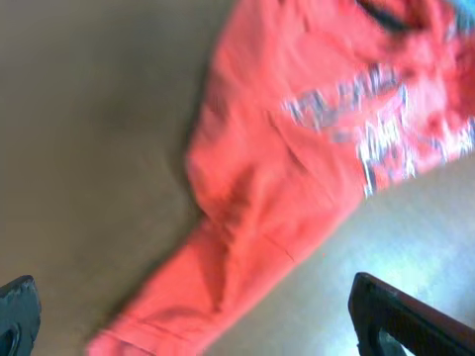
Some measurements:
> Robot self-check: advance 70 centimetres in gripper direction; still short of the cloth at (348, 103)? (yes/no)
No
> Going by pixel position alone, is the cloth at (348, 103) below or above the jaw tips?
The cloth at (348, 103) appears above the jaw tips in the photo.
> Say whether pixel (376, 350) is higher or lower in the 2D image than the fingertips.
Pixel (376, 350) is lower in the 2D image.
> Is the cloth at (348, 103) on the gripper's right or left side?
From what I can see, right.
